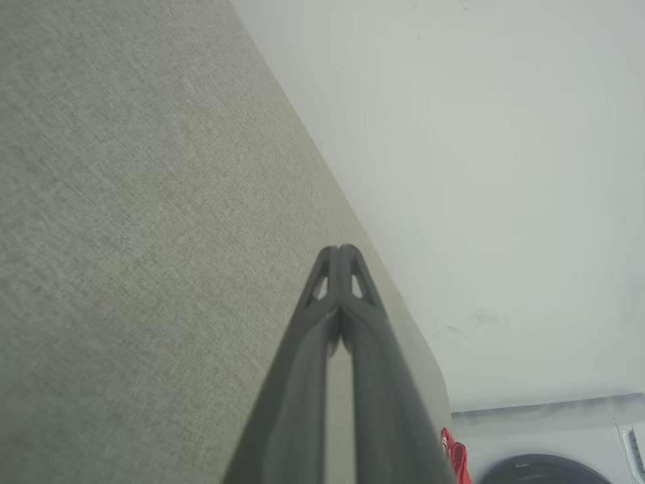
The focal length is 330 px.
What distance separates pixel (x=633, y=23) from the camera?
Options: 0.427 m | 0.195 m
0.427 m
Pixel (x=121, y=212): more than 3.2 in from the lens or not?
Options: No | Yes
Yes
